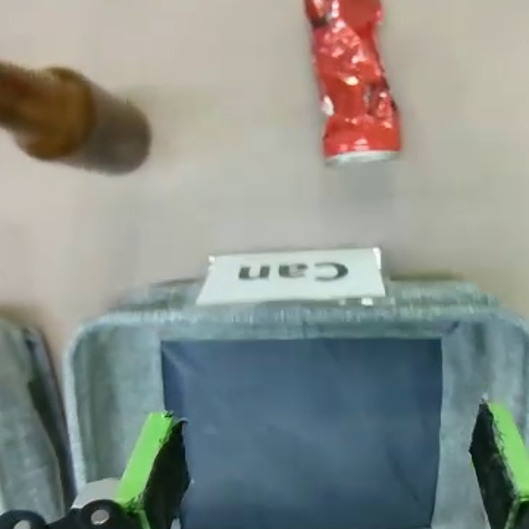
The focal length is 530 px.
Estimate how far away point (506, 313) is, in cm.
29.4
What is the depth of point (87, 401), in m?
0.315
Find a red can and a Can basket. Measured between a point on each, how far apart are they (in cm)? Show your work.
Red can: pixel (351, 71), depth ≈ 32.5 cm
Can basket: pixel (469, 365), depth ≈ 36.0 cm
Offset in the image plane ≈ 21.1 cm
Depth offset = 36.0 - 32.5 = 3.5 cm
Straight-line distance = sqrt(offset in the image plane^2 + depth offset^2) = sqrt(21.1^2 + 3.5^2) = 21.4 cm
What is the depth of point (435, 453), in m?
0.380
